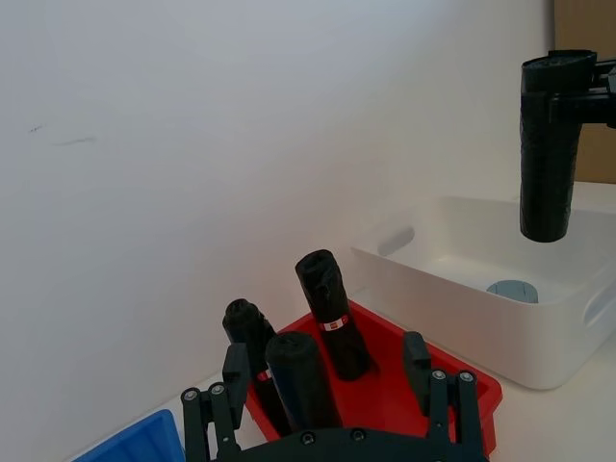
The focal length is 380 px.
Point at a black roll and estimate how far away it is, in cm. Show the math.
Position in the image: (318, 269)
Edges: (317, 322), (350, 309)
Size in the image = √((350 − 317)² + (322 − 309)²) = 35 px
Physical size ≈ 3.9 cm
Depth = focal length × physical size / size in the image = 380 × 3.9 / 35 = 42.3 cm
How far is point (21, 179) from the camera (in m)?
0.391
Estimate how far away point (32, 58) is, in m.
0.380
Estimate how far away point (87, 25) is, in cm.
39.7
